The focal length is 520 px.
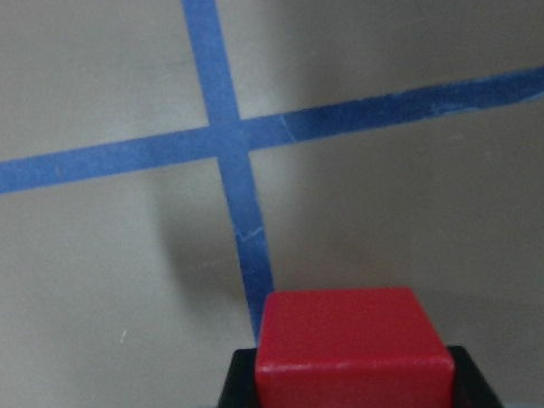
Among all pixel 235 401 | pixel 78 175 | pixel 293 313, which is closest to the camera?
pixel 235 401

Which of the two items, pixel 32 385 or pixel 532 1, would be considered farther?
pixel 32 385

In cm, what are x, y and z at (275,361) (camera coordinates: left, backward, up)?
(-0.1, -13.2, -3.9)

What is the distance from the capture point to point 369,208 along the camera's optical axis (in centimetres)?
17.7

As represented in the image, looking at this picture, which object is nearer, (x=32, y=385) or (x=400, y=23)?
(x=400, y=23)

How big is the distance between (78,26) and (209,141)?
54mm

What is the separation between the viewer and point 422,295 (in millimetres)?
183

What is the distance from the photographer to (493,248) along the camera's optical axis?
0.583ft

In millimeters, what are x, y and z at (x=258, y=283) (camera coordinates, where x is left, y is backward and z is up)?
(5, -185, -28)

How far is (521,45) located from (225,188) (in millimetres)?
108

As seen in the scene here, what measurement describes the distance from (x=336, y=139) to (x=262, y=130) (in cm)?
2.5

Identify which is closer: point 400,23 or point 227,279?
point 400,23

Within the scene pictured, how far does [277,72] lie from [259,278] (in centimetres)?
7.1

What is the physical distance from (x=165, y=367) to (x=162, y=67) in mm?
106

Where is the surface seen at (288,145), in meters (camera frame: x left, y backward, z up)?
(-0.006, -0.173, 0.020)

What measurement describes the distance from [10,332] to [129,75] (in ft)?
0.330

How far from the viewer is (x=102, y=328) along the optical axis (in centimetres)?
19.1

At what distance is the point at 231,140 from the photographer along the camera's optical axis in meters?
0.174

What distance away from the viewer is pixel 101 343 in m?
0.192

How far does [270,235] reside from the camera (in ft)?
0.593

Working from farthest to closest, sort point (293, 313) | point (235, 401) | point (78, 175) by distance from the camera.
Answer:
1. point (78, 175)
2. point (293, 313)
3. point (235, 401)

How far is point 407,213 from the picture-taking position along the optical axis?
0.176 metres

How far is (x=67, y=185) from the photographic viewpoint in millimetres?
180
